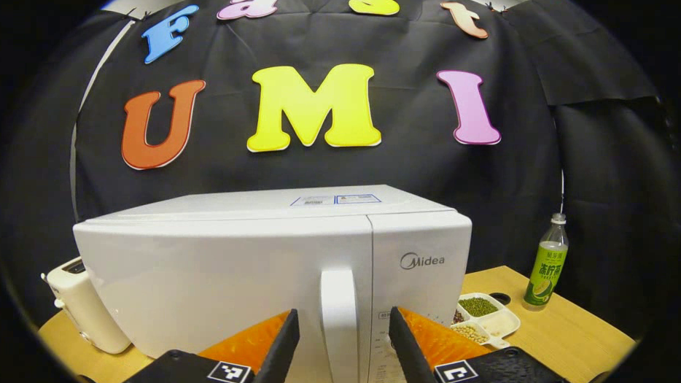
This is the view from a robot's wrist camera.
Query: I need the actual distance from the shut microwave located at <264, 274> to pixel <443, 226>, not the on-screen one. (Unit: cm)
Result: 12.6cm.
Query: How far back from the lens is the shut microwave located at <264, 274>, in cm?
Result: 14.2cm.
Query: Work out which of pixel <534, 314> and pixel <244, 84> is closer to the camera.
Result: Pixel <534, 314>.
